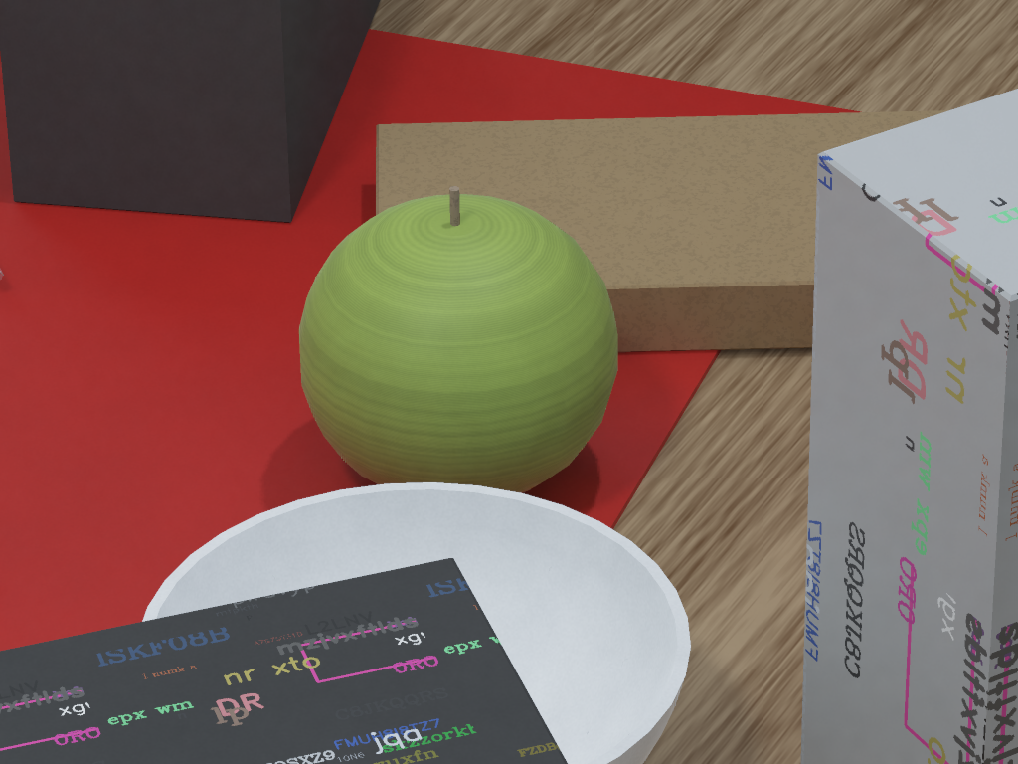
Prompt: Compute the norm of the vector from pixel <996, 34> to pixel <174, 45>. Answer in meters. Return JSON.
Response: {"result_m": 0.27}

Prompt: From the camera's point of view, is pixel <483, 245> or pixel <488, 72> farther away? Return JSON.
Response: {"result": "pixel <488, 72>"}

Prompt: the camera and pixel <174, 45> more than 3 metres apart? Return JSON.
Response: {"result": false}

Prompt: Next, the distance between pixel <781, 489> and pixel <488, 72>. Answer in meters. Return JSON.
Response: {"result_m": 0.23}

